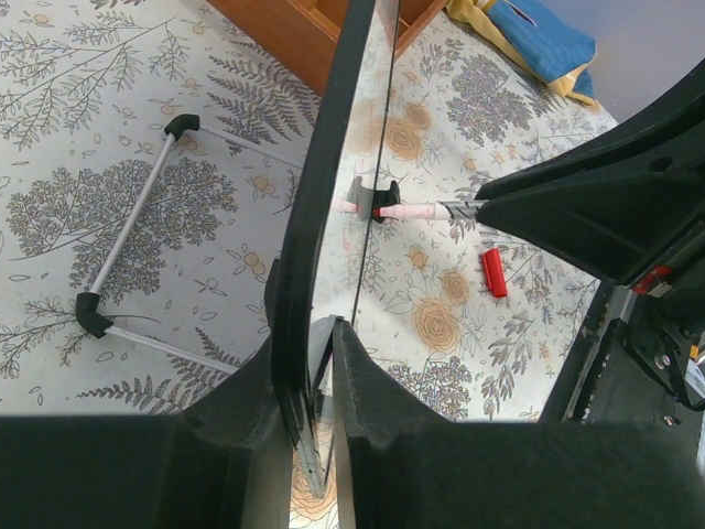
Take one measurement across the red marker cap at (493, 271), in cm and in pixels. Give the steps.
Physical size ≈ 4.1 cm
Edge pixels: (489, 250), (498, 297)
Size in the image = sqrt((498 - 489)^2 + (297 - 250)^2) = 48 px
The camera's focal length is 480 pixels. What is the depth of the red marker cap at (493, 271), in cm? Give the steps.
Depth = focal length * physical size / size in the image = 480 * 4.1 / 48 = 41.0 cm
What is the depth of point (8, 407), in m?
0.214
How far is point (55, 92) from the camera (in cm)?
28.8
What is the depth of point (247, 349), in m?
0.276
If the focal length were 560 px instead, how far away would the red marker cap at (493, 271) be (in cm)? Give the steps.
Depth = focal length * physical size / size in the image = 560 * 4.1 / 48 = 47.8 cm
